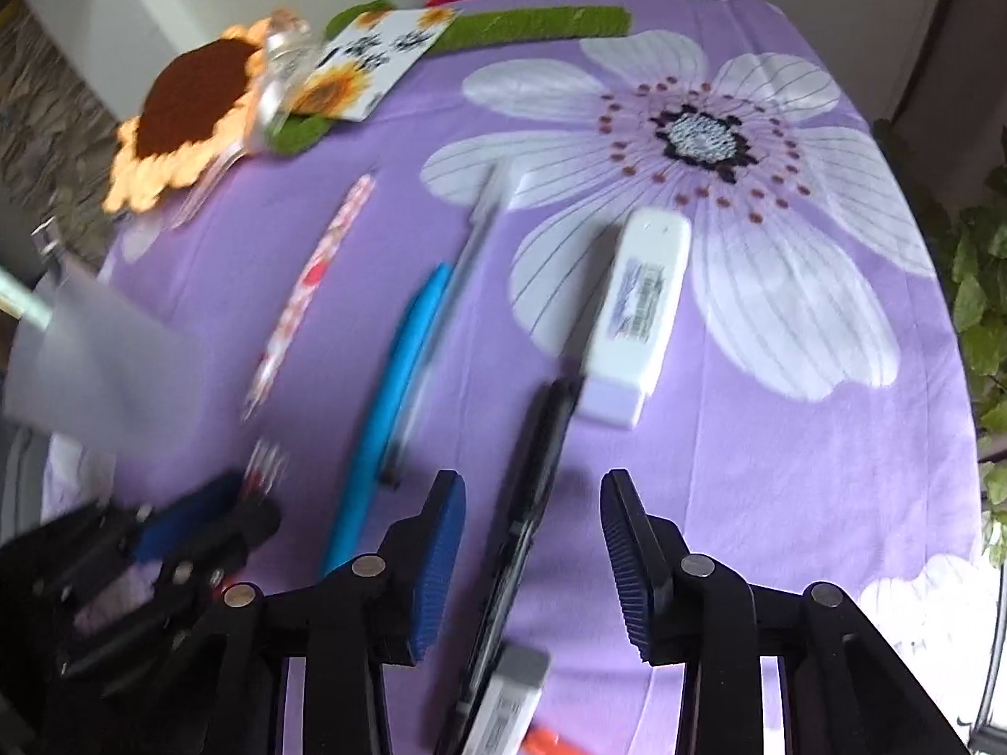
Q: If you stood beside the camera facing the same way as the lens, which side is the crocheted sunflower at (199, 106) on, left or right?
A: Left
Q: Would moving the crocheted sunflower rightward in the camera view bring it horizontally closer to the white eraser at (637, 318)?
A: Yes
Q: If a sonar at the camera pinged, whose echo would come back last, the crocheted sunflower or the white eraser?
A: The crocheted sunflower
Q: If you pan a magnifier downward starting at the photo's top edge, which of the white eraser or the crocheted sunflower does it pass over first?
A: The crocheted sunflower
